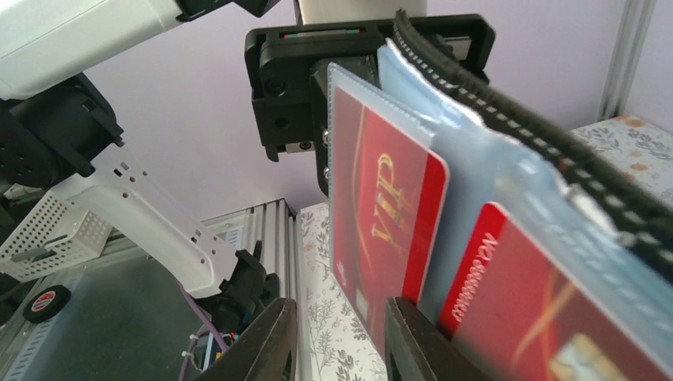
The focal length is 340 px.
What's the fingertip-to-target distance if the target is the red card at x=389, y=172? Use mm. Number only.
42
